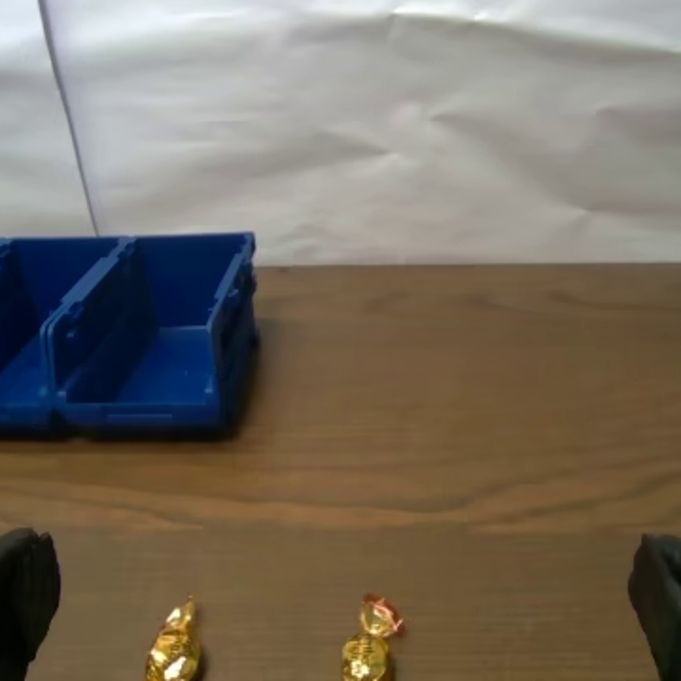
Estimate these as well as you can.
(1) If this photo were flipped horizontally, which side would the blue tray at x=156, y=350 be on, right or left?
[A] right
[B] left
Solution: [A]
(2) If the robot turned its wrist camera as little as possible so that the blue tray at x=156, y=350 just slipped out of view, would it turn right or left?
[A] right
[B] left
Solution: [A]
